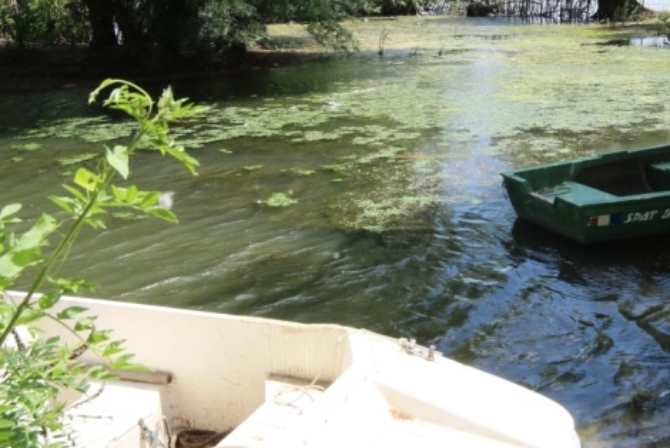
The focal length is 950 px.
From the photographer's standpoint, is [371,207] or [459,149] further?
[459,149]

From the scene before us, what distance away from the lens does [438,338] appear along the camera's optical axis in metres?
8.24

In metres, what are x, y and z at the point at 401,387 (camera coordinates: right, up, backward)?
(0.36, -0.87, -5.08)

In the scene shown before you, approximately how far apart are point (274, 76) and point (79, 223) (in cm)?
2181

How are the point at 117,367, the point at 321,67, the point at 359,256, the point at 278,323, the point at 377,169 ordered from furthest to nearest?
the point at 321,67, the point at 377,169, the point at 359,256, the point at 278,323, the point at 117,367

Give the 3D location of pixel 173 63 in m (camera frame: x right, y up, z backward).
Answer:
(-3.98, 4.00, -23.81)

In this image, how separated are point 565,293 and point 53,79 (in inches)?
680

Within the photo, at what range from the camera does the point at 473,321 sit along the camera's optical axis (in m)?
8.56

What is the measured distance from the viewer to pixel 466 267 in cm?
984

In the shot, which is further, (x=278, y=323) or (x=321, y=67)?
(x=321, y=67)

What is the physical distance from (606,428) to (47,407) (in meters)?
4.81

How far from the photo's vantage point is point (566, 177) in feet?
35.4

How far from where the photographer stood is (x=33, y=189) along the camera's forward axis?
1338cm

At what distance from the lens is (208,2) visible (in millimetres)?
20791

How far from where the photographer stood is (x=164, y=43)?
2302 cm

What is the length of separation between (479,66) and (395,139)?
9.45m

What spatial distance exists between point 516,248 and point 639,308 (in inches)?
78.7

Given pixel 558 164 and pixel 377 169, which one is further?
pixel 377 169

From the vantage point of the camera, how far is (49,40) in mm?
27090

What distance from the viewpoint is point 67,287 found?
7.26 feet

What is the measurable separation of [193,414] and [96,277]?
15.8ft

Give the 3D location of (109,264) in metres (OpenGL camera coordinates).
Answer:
(-2.40, -0.42, -10.41)

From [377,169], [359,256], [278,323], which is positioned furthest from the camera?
[377,169]
